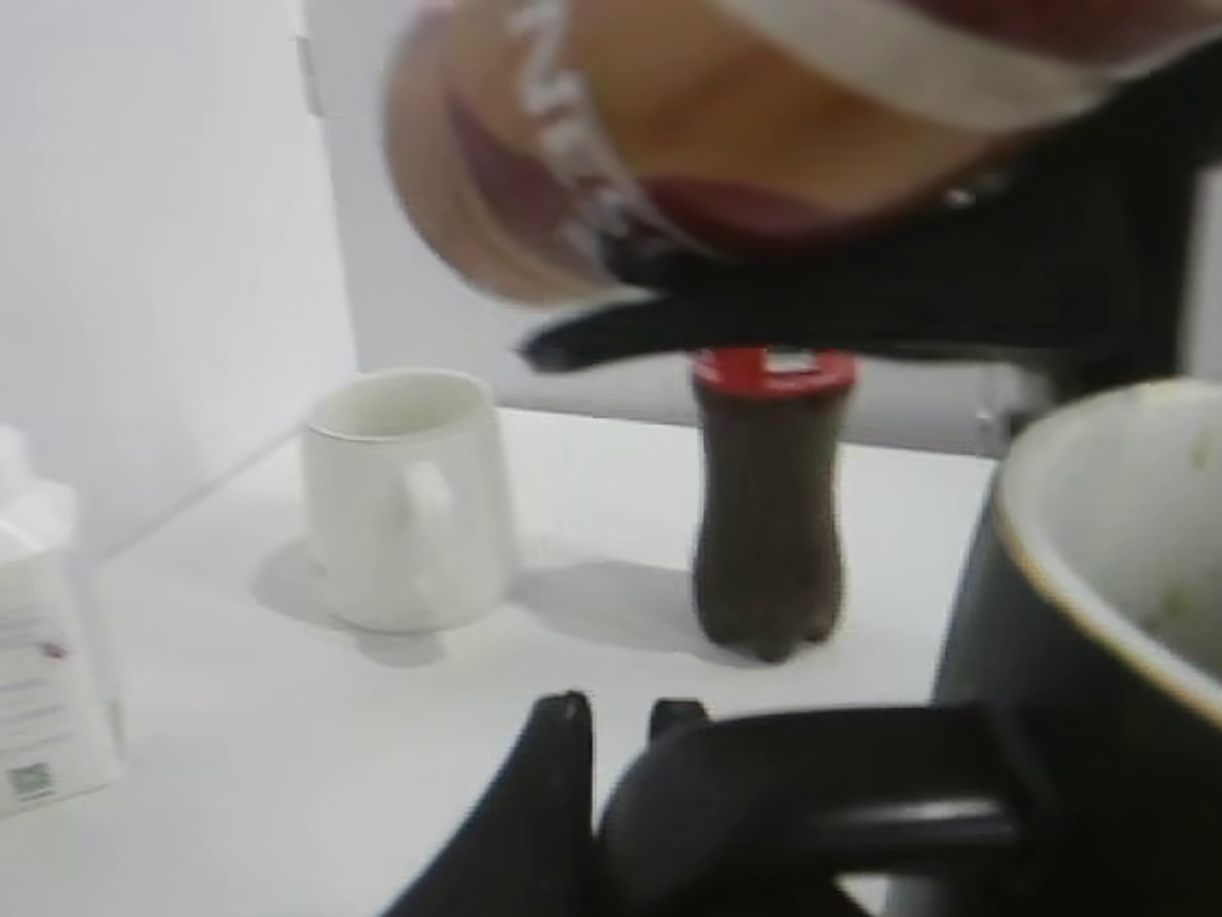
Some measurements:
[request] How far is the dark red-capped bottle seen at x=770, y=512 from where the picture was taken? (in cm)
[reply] 40.7
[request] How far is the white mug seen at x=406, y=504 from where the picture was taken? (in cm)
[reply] 42.8
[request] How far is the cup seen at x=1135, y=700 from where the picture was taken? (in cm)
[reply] 6.5
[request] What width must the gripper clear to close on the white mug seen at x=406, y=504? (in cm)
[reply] 8.4
